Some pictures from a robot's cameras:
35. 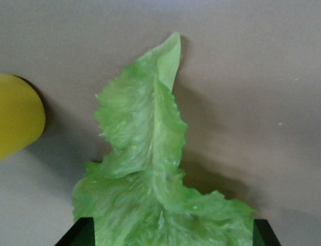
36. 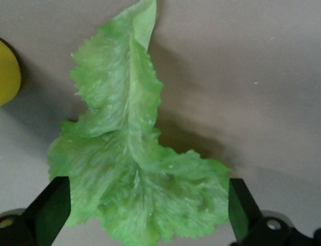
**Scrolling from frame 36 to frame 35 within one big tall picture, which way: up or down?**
up

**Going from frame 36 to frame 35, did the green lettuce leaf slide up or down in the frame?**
down

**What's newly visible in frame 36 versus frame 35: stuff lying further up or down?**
down

